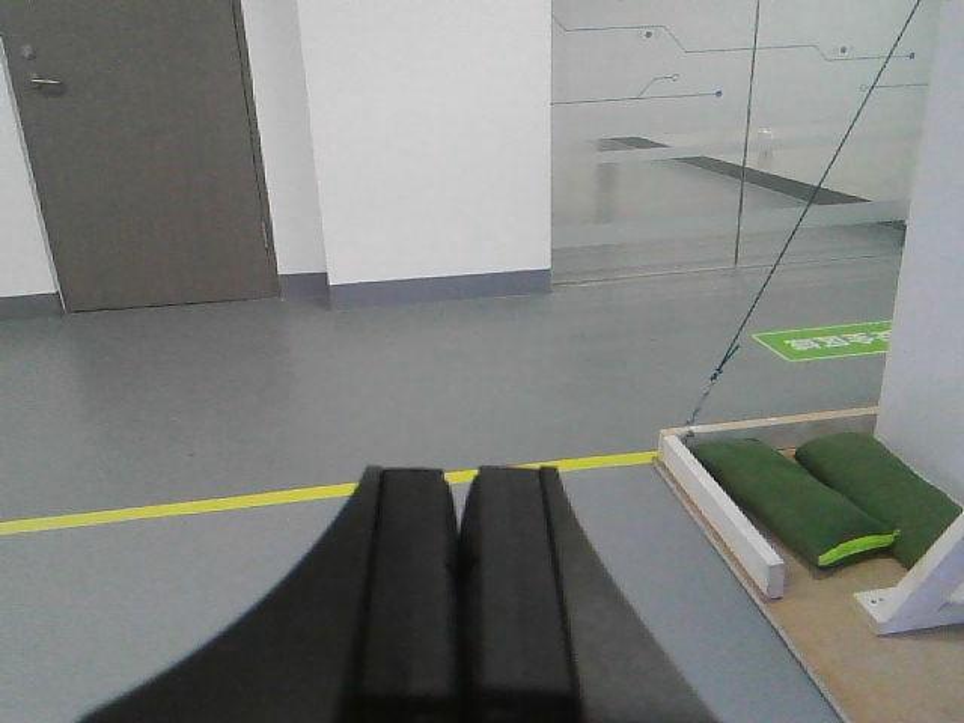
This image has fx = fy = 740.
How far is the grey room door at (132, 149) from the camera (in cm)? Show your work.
Real size ≈ 90.3 cm
Edges: (30, 163), (257, 132)
Size in the image = √((257 − 30)² + (163 − 132)²) = 229 px
Distance = focal length × real size / size in the image = 740 × 90.3 / 229 = 291.8 cm
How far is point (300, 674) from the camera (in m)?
0.077
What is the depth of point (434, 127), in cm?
295.6
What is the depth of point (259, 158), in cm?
314.1
